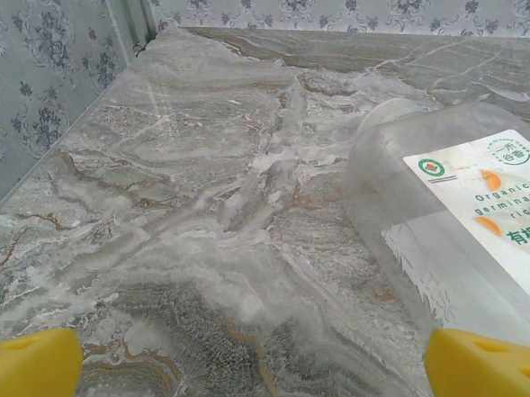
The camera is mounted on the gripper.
1. What lateral and vertical jog brings the TCP onto the line toward the white label? Answer in cm. Round it. Answer in a sentence.
8 centimetres to the right and 2 centimetres up should do it.
2. how far forward along the approach axis is the white label relative to the finger tips
Answer in cm. Round it. Tell me briefly.
About 6 centimetres, forward only.
